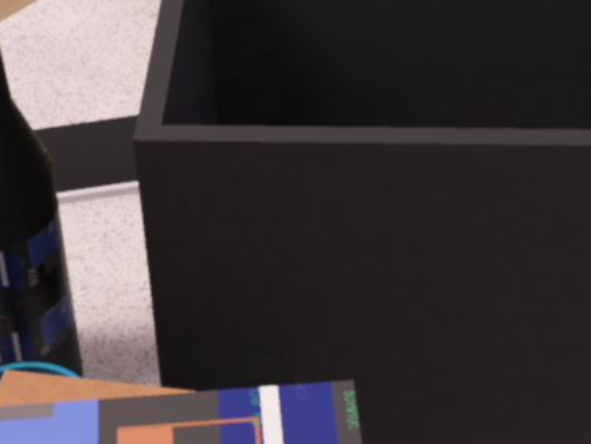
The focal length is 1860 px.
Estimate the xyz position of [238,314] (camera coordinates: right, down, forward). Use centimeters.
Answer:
(-2.6, 4.1, 83.0)

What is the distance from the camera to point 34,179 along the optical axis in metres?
0.873

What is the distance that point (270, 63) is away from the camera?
3.194 feet

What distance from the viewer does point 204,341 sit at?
842mm

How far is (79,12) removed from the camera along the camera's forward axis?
4.061 feet

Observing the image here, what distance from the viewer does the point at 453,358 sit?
2.758 ft

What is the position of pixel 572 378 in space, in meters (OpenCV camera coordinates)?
(0.126, 0.071, 0.845)

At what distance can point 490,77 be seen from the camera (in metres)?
0.971

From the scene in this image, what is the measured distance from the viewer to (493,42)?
3.139 ft

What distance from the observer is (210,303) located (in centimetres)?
82.7

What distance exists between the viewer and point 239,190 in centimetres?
78.4

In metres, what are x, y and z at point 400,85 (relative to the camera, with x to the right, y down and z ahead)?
(0.055, -0.072, 0.978)
